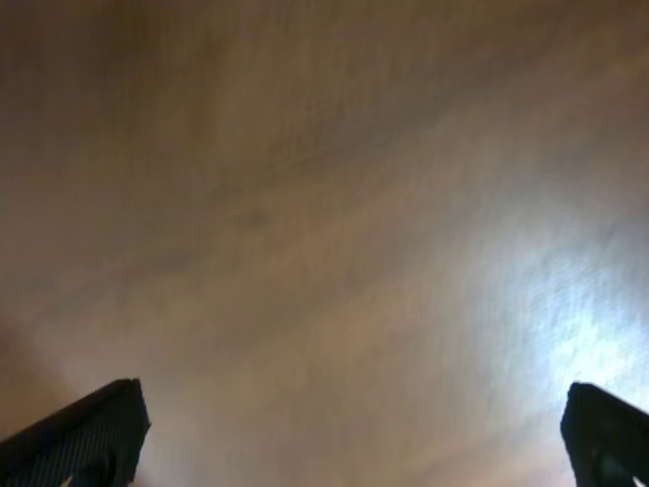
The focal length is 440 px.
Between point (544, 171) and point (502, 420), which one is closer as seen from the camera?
point (544, 171)

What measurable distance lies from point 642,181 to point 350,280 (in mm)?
173

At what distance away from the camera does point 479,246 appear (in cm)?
24.6

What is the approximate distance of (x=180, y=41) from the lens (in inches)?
9.01

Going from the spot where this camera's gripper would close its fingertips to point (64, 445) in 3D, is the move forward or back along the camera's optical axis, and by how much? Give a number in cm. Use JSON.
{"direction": "back", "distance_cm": 2.3}

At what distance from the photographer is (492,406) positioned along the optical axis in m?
0.268

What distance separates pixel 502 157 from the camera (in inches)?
9.22

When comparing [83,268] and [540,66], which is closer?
[540,66]

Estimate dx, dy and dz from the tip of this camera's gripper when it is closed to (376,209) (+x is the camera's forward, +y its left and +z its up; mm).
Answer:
(149, -24, 54)

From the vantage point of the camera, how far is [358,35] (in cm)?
22.4

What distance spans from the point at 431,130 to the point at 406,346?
126 mm

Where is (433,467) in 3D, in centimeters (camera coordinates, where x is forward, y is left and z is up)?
(28.0, -7.1, -14.5)

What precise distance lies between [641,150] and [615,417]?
0.215 m

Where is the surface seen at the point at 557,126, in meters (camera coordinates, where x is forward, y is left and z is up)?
(0.229, -0.126, 0.063)

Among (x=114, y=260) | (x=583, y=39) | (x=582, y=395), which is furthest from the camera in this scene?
(x=114, y=260)

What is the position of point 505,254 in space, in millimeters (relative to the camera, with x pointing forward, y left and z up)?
(246, -104, -7)

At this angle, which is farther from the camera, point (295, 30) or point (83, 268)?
point (83, 268)

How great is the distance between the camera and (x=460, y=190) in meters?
0.239

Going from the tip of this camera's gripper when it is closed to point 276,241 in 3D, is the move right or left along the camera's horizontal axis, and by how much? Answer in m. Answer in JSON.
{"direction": "left", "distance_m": 0.032}

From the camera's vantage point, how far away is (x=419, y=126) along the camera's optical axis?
0.233 m

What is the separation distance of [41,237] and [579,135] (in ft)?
0.999

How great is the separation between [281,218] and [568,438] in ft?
0.601

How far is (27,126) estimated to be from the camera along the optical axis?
0.242 meters

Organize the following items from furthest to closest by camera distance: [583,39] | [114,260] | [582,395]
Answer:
[114,260]
[583,39]
[582,395]

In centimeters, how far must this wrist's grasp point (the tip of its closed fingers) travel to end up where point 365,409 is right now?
19.1

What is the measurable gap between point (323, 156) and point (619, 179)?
0.165 m

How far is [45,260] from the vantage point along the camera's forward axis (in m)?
0.259
